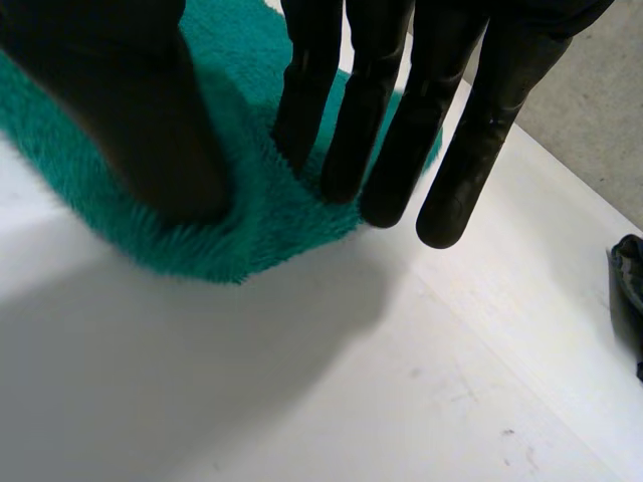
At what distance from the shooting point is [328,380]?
12.8 centimetres

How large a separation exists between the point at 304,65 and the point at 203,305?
88 millimetres

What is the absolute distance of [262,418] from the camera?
0.109 metres

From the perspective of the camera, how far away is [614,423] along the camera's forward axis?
194mm

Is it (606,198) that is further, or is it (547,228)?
(606,198)

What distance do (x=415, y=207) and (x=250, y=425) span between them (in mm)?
167

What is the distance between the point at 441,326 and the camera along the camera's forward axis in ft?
0.574

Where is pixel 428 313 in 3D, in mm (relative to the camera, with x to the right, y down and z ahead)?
(49, 34, 176)

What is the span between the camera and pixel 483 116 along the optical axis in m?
0.114

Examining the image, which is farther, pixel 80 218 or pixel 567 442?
pixel 567 442

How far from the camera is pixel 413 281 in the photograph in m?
0.187

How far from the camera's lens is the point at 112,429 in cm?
9.0

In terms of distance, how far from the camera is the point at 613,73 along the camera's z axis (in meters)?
0.542

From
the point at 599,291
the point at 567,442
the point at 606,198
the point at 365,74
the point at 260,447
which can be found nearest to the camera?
the point at 260,447

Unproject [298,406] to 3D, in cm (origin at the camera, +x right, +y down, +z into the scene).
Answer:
(-0.6, 5.0, 11.7)

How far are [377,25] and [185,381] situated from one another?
11.5cm

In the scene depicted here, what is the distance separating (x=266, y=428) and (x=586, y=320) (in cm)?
24.0

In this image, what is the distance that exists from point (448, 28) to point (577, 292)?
0.248 metres

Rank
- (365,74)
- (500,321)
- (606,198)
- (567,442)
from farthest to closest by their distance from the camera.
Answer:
(606,198)
(500,321)
(567,442)
(365,74)

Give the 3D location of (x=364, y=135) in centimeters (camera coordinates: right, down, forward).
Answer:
(1.6, -3.5, 13.4)

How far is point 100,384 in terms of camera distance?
9.4 centimetres

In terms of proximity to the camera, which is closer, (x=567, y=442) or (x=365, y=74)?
(x=365, y=74)

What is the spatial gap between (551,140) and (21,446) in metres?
0.702
